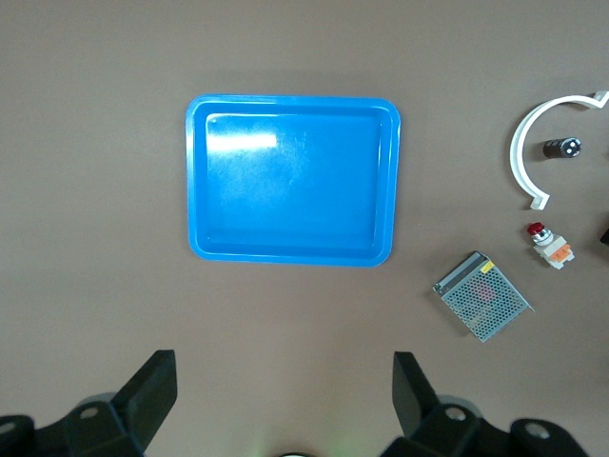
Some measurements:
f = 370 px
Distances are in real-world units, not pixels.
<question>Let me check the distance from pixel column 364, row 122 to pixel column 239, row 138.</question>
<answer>20.6 centimeters</answer>
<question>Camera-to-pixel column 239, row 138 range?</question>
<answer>60.4 centimeters</answer>
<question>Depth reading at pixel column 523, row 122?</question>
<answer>57.0 centimeters</answer>
